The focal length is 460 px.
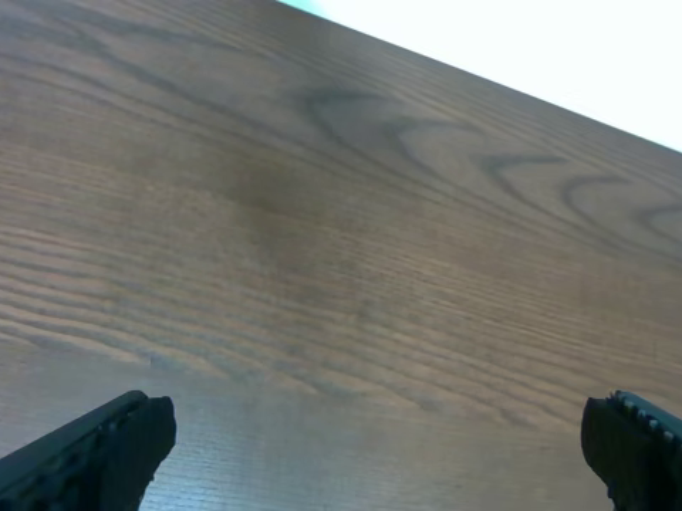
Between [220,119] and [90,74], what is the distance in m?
0.108

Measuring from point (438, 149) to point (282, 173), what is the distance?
15.9 centimetres

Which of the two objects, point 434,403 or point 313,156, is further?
point 313,156

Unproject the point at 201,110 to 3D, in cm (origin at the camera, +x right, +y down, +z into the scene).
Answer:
(-12.1, -12.7, 41.3)

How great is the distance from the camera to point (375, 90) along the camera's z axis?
45.7 cm

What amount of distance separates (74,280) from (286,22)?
29.8 cm

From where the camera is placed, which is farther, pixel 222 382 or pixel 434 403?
pixel 434 403

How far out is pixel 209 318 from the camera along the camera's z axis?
37.6 centimetres

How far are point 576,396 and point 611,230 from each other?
18.8cm

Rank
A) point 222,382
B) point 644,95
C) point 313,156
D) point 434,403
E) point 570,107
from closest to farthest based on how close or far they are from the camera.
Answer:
point 222,382, point 434,403, point 313,156, point 644,95, point 570,107

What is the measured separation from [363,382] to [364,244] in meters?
0.121

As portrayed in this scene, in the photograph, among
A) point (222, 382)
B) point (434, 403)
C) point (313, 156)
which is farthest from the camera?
point (313, 156)

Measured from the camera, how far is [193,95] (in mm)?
414

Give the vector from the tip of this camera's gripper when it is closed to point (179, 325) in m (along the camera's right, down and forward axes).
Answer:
(-0.132, 0.021, 0.276)

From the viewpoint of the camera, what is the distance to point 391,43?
47.3cm

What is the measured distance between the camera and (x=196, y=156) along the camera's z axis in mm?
403

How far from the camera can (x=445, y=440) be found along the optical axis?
395 millimetres

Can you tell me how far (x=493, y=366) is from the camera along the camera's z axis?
0.420 meters

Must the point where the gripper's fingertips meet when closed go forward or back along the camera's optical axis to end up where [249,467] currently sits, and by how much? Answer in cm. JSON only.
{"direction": "forward", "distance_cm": 26.3}

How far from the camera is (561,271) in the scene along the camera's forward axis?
1.508ft

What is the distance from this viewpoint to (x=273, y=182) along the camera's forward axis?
41.3cm

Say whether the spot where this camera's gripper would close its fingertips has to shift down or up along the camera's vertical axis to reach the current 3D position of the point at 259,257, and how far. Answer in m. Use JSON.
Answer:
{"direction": "up", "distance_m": 0.032}

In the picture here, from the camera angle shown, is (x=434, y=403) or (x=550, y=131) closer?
(x=434, y=403)

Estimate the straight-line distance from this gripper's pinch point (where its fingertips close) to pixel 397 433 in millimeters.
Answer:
318

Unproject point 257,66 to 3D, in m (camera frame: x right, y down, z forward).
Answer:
(-0.076, -0.175, 0.434)

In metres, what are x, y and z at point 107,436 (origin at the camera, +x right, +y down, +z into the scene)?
(-0.040, 0.031, 0.082)

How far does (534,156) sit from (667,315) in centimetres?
23.0
